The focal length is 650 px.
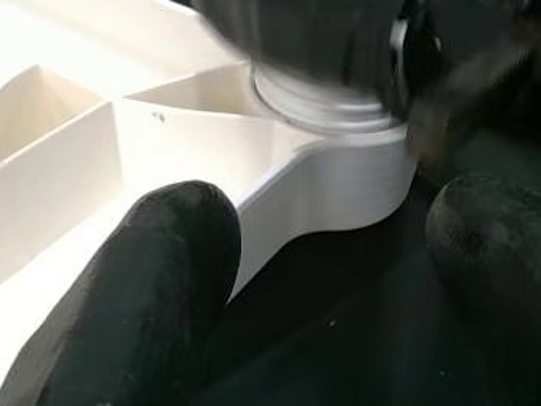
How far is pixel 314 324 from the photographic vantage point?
0.187 m

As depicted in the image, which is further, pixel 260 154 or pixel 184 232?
pixel 260 154

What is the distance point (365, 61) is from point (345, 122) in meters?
0.046

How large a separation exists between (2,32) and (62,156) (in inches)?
4.18

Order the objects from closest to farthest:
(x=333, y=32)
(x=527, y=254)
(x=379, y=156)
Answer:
(x=527, y=254)
(x=333, y=32)
(x=379, y=156)

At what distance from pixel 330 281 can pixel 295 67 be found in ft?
0.255

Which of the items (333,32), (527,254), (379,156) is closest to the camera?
(527,254)

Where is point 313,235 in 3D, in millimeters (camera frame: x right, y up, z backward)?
(14, -10, -208)

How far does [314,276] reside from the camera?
7.80 inches

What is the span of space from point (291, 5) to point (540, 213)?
0.077 metres

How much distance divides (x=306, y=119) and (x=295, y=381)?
0.070 m

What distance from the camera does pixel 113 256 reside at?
0.245 ft

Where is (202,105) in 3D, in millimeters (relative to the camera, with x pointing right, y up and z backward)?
(-21, 30, -198)

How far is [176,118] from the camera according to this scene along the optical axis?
18.3 cm

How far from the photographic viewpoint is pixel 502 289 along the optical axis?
0.250 ft

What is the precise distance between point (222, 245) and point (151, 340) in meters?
0.022

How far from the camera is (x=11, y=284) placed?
17.5 cm

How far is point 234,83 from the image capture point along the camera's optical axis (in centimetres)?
20.2

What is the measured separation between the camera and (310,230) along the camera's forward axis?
20.0 centimetres

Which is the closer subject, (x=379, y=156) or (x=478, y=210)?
(x=478, y=210)

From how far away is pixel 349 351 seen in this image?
0.594ft

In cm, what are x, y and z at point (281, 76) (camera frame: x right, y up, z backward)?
(0.3, 3.3, -16.8)

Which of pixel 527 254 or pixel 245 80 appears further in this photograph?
pixel 245 80
